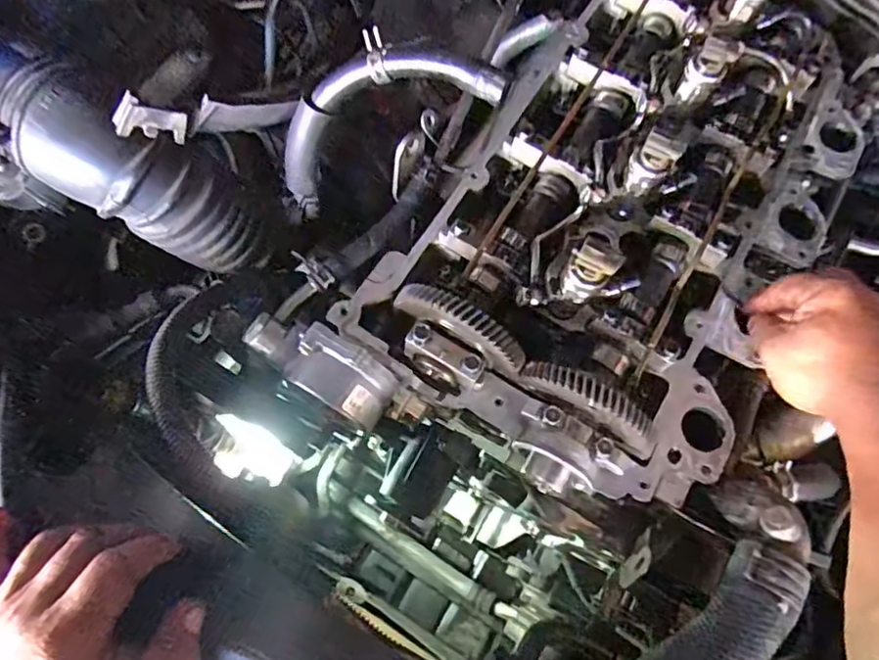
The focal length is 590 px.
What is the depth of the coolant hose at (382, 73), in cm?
41.9
